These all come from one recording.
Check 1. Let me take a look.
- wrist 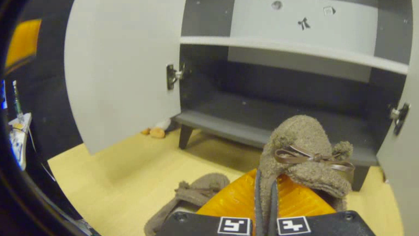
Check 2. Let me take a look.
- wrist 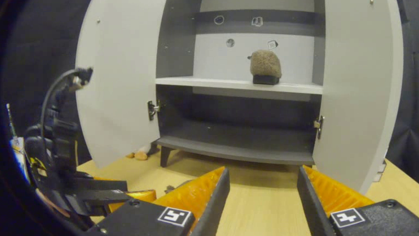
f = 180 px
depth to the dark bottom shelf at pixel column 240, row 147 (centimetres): 44.6
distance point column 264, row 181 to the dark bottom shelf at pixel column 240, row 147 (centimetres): 14.1
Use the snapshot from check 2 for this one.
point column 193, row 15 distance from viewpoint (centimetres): 61.7
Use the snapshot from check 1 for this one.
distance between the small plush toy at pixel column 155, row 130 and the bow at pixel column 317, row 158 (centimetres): 49.1
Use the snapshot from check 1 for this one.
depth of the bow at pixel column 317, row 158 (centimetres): 11.2
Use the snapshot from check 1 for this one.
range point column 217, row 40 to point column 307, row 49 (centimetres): 16.7
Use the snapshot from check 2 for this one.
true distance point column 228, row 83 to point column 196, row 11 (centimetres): 48.6
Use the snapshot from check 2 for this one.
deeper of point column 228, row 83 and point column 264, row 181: point column 264, row 181
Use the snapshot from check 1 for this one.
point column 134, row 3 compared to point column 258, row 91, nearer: point column 134, row 3
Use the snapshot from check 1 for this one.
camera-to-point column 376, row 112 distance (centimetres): 24.5
